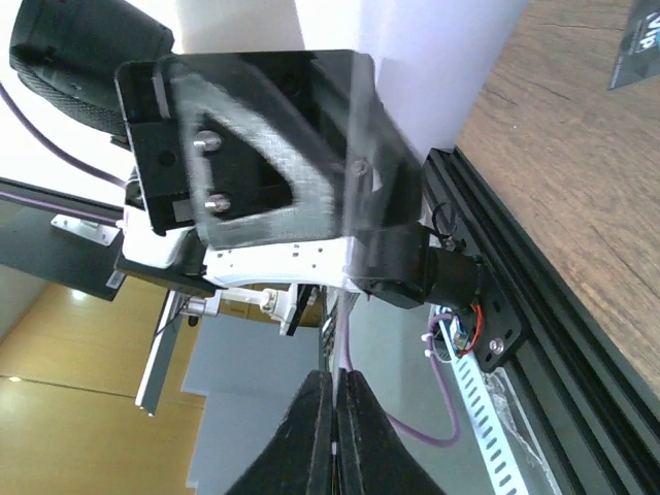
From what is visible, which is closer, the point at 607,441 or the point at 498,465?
the point at 607,441

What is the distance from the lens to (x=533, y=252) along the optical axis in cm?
39.1

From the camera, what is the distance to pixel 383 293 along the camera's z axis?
0.408 metres

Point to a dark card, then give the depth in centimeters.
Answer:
[639, 46], 32.5 centimeters

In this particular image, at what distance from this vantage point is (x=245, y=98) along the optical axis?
0.115m

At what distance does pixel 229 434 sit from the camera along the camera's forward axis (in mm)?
3198

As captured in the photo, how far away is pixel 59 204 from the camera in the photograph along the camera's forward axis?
28.10 inches

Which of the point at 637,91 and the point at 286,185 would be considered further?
the point at 637,91

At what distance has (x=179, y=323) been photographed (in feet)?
2.891

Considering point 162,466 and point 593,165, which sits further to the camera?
point 162,466

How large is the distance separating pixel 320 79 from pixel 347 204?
0.159ft

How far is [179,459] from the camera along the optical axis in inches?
116.35

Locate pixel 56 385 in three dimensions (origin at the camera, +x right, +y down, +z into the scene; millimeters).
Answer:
(-2096, 1063, 3068)

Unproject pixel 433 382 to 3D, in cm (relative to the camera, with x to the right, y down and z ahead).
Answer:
(13.1, 16.7, 49.8)

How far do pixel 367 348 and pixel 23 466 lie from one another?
3.223 metres

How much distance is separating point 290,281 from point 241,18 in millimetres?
323

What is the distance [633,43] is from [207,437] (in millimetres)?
3489

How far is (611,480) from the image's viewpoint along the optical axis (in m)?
0.263
